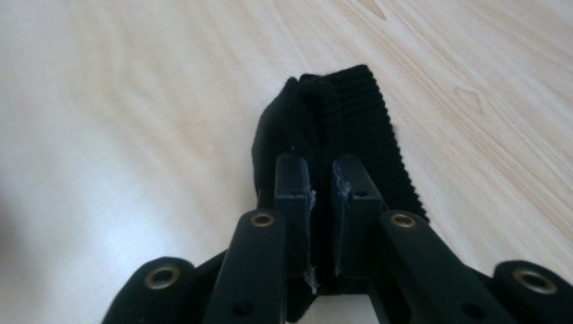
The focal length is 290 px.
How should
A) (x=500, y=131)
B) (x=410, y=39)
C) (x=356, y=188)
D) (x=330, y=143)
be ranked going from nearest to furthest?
(x=356, y=188)
(x=330, y=143)
(x=500, y=131)
(x=410, y=39)

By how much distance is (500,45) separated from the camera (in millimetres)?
188

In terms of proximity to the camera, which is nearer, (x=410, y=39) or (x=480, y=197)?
(x=480, y=197)

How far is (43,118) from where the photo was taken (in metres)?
0.15

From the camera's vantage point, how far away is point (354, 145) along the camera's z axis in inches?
3.99

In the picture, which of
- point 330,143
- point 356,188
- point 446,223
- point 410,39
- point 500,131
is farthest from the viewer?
point 410,39

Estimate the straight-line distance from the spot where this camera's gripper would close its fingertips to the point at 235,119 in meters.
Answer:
0.06

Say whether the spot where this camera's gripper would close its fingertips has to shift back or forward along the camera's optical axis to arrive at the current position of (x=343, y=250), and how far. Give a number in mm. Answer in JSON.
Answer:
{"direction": "back", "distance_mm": 36}

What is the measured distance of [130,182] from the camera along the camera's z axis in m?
0.14

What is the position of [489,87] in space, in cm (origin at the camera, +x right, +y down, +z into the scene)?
(12.2, -4.5, 17.5)

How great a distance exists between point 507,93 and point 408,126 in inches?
2.71

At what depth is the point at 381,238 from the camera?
6.7 centimetres

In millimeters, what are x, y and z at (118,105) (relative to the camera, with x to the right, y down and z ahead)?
(-90, -30, 157)

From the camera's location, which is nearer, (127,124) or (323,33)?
(127,124)

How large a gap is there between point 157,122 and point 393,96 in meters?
0.13

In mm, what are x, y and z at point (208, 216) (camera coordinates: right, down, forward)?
(-36, 26, 137)

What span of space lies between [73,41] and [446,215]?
0.23 meters

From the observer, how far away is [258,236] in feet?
0.21

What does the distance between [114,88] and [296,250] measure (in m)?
0.14

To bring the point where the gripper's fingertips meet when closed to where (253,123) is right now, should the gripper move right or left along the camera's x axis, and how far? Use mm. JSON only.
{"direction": "left", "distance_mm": 26}

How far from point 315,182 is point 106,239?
0.10 metres

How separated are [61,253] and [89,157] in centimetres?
4.6

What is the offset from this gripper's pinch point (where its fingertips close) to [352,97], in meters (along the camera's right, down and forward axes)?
(0.017, -0.031, 0.001)

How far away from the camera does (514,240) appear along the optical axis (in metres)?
0.14

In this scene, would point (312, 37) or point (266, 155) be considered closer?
point (266, 155)

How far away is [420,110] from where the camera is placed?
0.544ft

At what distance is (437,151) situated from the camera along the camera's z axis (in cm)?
15.6
